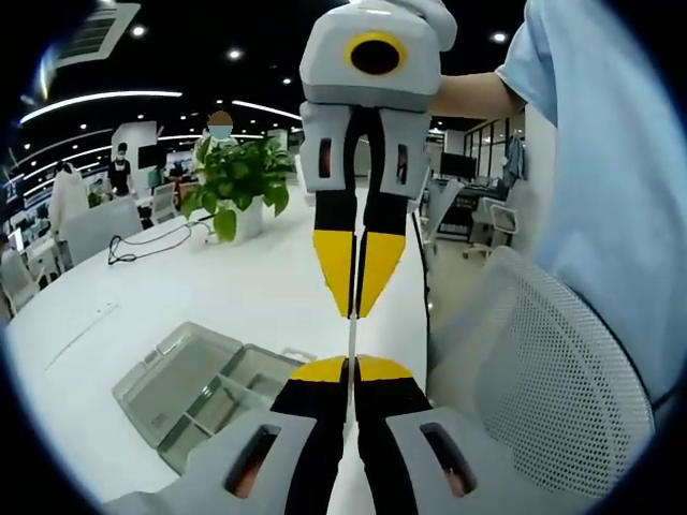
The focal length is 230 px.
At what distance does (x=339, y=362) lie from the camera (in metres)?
0.100

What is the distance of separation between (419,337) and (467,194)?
2727 mm

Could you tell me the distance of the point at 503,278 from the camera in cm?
20.3

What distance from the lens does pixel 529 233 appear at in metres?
1.670

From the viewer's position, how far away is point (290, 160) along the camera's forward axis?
0.618 m

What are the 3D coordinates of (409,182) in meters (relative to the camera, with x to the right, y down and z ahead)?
(0.034, -0.041, 0.118)

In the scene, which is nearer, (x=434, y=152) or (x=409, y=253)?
(x=409, y=253)

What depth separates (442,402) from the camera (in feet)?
0.634

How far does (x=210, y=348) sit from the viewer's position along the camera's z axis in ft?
0.720

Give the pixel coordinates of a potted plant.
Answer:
[242, 188]

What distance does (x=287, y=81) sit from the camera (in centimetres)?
344.4

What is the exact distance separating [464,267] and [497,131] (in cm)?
400.5

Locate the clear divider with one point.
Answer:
[351,339]

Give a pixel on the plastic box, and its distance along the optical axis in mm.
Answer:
[172, 379], 165 mm

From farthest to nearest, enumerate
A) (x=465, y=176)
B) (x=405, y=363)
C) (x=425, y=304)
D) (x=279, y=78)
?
1. (x=279, y=78)
2. (x=465, y=176)
3. (x=425, y=304)
4. (x=405, y=363)

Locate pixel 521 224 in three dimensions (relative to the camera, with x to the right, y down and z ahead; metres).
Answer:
(1.782, -0.333, 1.834)

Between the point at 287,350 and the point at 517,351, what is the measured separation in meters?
0.253

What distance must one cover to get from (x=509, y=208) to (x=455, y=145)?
3.958 m

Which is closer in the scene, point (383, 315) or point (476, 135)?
point (383, 315)

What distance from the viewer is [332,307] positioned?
35.5cm
